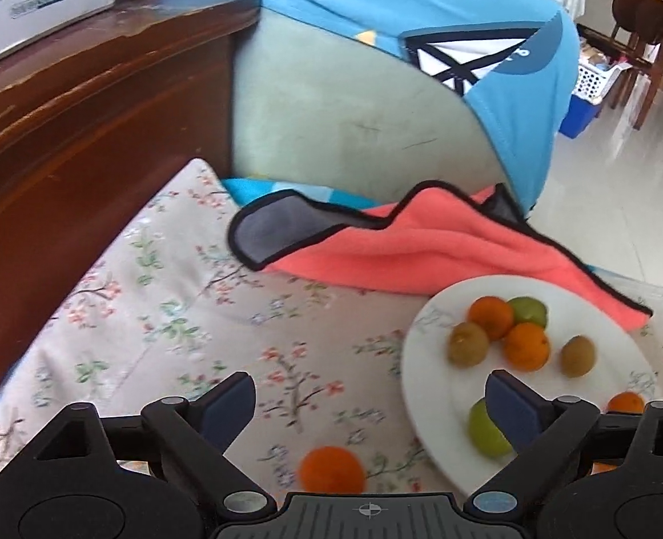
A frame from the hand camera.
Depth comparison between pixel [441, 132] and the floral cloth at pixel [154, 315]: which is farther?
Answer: My answer is pixel [441, 132].
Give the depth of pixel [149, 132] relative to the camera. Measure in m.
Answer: 0.287 m, roughly.
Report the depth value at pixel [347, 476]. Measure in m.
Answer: Close to 0.189 m.
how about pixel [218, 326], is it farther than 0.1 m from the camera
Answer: Yes.
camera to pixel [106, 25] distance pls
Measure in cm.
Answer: Looks like 21.9 cm.
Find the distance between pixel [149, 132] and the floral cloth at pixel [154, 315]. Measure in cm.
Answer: Roughly 13.3 cm in a straight line.
